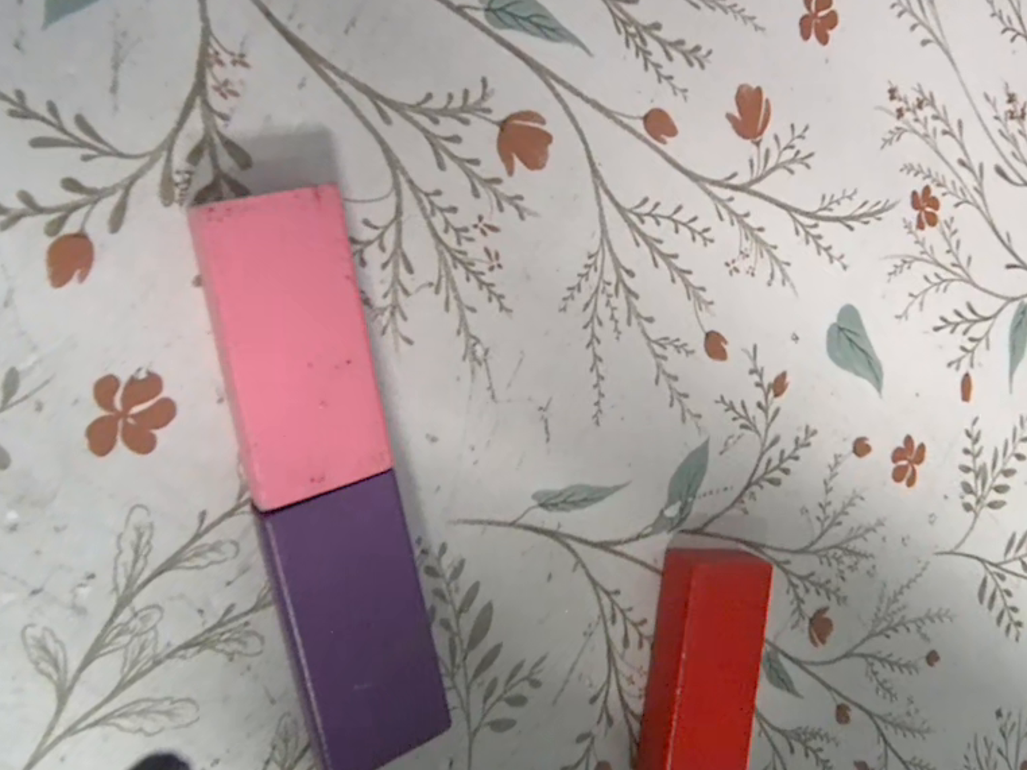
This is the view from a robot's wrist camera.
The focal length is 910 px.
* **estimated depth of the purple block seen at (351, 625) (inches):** 7.6
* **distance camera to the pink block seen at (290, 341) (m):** 0.186
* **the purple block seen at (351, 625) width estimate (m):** 0.029
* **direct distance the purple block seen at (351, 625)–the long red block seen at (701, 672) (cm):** 9.9
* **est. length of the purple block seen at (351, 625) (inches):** 2.3
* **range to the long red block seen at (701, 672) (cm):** 24.6
